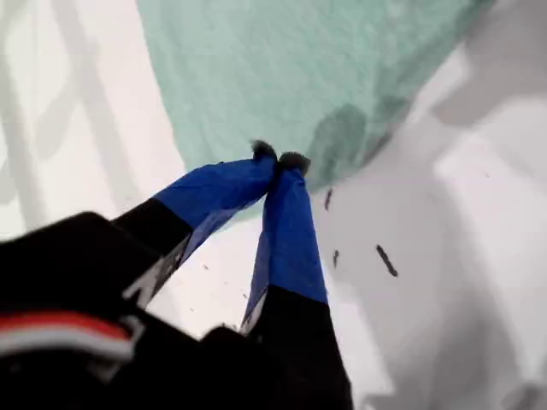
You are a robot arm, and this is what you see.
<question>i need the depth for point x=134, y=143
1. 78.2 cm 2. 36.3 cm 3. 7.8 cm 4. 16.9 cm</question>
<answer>2.</answer>
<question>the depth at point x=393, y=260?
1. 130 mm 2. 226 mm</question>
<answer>2.</answer>
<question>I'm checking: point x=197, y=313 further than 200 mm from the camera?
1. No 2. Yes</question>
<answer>2.</answer>
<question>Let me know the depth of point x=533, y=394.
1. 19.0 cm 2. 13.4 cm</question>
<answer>1.</answer>
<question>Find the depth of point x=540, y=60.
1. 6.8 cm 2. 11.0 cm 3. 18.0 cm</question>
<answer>3.</answer>
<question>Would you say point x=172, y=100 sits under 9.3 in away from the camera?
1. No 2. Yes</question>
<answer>1.</answer>
